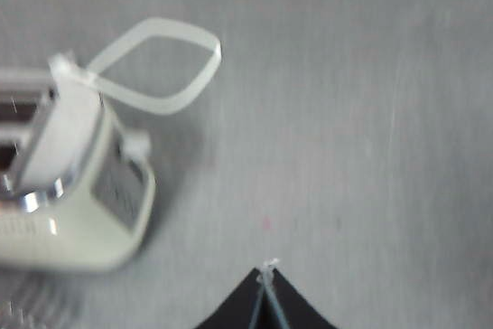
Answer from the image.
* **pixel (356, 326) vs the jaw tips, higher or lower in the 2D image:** lower
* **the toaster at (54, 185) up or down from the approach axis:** down
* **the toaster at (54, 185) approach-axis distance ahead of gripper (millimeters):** 205
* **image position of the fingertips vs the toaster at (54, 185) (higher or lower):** lower
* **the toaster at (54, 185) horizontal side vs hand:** left
